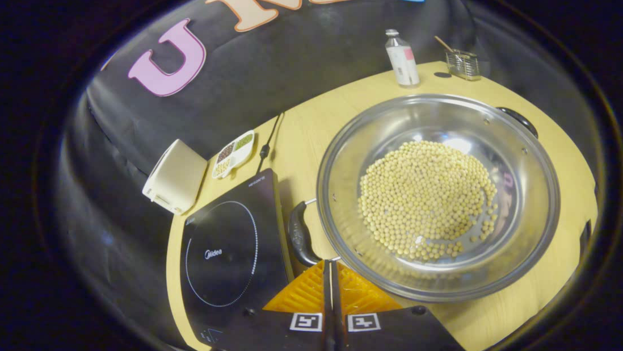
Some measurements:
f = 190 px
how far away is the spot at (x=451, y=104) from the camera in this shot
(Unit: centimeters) In camera coordinates, the spot at (x=451, y=104) has a depth of 18.0 centimetres.
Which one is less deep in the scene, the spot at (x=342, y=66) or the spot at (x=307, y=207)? Comparing how far the spot at (x=342, y=66) and the spot at (x=307, y=207) are from the camera, the nearer is the spot at (x=307, y=207).
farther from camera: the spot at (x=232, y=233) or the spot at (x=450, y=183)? In this photo, of the spot at (x=232, y=233) and the spot at (x=450, y=183), the more distant one is the spot at (x=232, y=233).
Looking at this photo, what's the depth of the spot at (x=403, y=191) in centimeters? Along the camera's viewing axis, the spot at (x=403, y=191) is 20.6 centimetres out.
